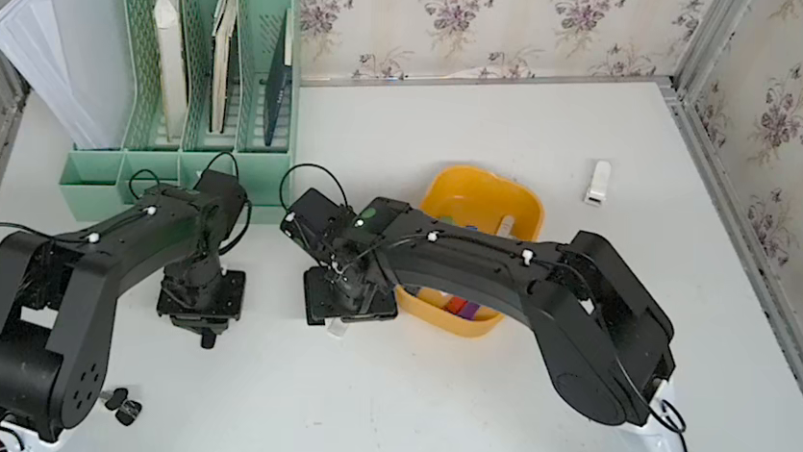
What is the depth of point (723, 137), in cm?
118.9
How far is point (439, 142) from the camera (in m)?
1.151
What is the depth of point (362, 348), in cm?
92.2
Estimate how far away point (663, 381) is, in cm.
57.5
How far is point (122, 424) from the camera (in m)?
0.860
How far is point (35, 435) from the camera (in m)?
0.525
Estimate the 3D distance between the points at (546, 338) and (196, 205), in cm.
35.4
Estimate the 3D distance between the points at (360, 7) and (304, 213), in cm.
50.8
